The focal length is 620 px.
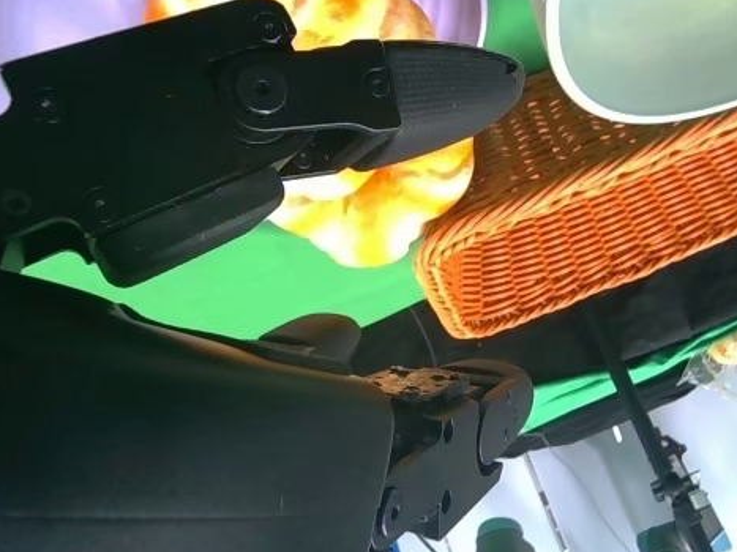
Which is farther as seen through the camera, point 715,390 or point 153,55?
point 715,390

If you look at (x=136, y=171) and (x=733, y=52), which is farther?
(x=733, y=52)

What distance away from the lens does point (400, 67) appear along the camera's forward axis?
0.267 feet

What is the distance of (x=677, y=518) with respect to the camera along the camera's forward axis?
766mm

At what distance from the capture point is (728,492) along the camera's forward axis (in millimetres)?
1777

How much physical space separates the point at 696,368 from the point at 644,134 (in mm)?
857

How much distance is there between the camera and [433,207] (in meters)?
0.276

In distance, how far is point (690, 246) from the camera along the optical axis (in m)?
0.418

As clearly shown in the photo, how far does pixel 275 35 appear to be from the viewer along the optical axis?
7.8 cm

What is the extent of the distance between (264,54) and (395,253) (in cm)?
21.1

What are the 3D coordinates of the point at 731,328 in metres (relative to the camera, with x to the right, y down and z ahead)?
(0.528, 0.078, 0.861)

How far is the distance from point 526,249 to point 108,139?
387 millimetres

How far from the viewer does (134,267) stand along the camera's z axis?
0.243 feet

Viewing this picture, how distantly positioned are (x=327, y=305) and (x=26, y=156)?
443 mm

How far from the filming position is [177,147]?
0.073 metres

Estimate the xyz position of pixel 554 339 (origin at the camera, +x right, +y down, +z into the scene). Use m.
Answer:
(0.267, 0.091, 0.869)

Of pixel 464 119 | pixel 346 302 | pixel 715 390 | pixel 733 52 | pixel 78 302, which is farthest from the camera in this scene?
pixel 715 390

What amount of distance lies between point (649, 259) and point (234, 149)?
40.8 cm

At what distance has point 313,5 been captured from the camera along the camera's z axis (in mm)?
186

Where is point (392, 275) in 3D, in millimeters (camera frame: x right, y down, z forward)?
(20, -1, 495)

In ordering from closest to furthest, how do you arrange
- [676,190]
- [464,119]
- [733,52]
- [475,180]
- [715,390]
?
[464,119], [733,52], [475,180], [676,190], [715,390]

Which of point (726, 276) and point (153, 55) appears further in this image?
point (726, 276)

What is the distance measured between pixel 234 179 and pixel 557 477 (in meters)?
2.031
